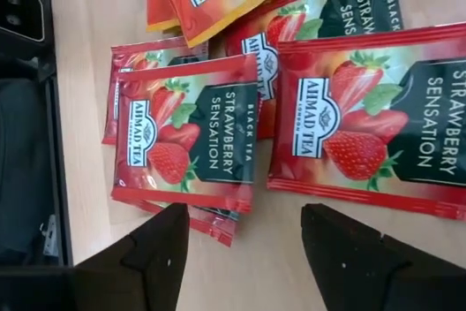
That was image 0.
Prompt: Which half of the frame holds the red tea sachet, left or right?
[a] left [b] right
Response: [b] right

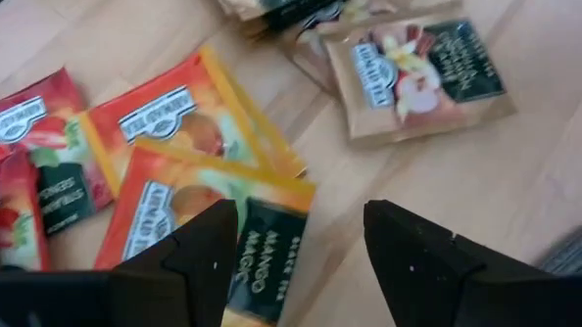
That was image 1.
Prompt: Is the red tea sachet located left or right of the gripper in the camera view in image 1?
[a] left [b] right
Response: [a] left

